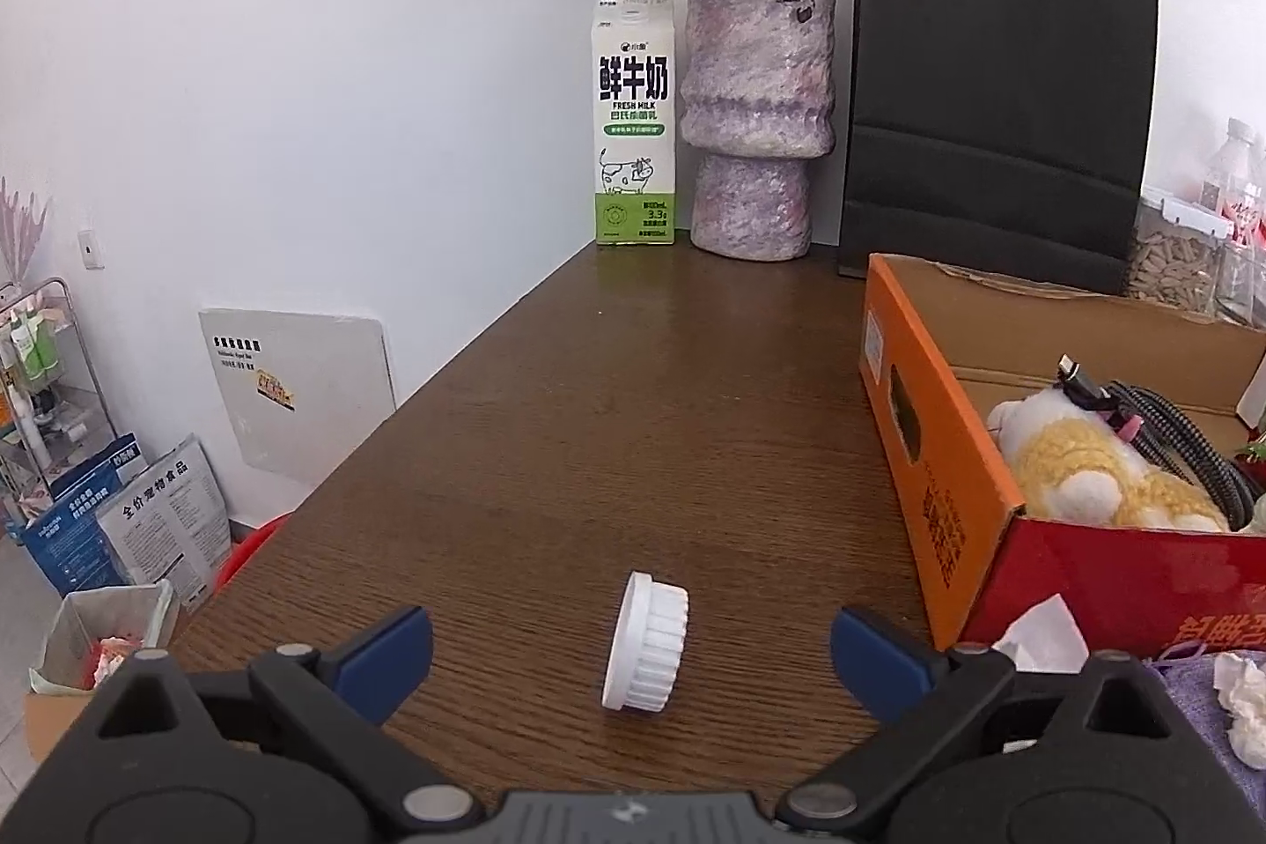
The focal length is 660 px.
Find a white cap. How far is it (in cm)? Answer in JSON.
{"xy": [644, 641], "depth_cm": 16.8}
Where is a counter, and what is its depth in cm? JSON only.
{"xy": [638, 405], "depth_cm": 33.9}
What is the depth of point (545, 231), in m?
0.701
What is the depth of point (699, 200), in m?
0.546
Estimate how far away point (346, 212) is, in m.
0.763
